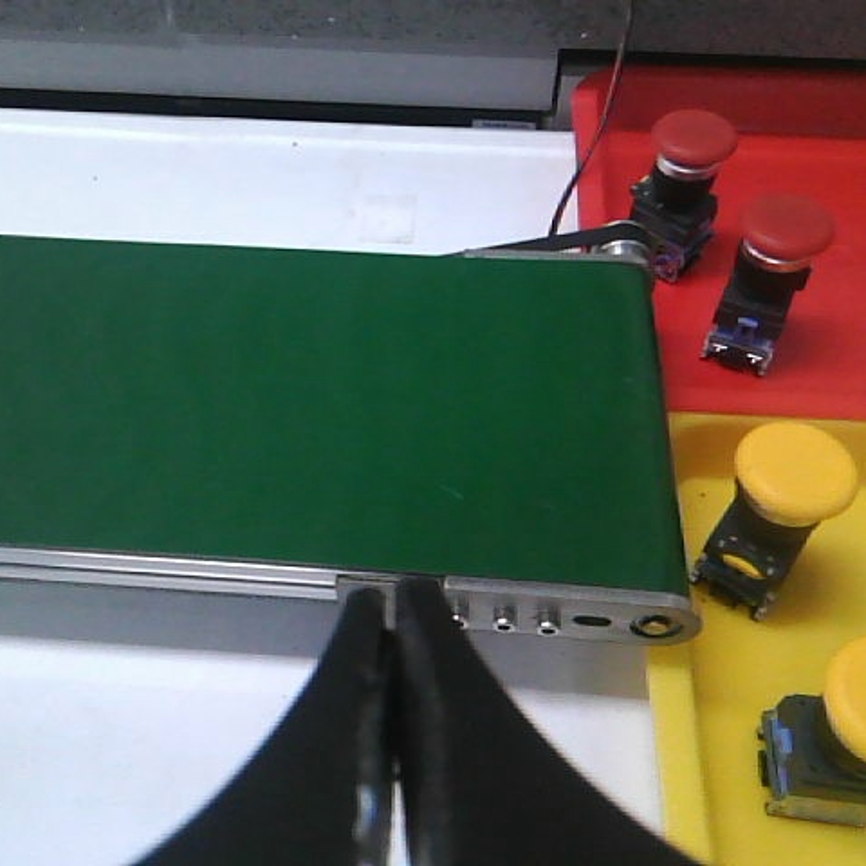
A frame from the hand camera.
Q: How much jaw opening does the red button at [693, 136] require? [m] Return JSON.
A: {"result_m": 0.035}
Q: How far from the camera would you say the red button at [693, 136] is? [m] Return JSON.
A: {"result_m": 0.401}
